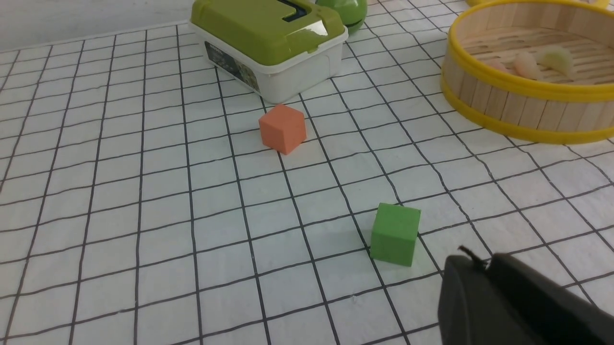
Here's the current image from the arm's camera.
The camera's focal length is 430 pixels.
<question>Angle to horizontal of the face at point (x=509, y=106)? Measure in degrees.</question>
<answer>90</answer>
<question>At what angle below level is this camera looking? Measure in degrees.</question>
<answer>43</answer>
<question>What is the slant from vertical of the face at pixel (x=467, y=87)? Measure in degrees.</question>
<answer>1</answer>
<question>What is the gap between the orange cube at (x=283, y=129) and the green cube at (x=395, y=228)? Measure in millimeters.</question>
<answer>138</answer>
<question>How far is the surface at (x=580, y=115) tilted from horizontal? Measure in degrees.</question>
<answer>88</answer>
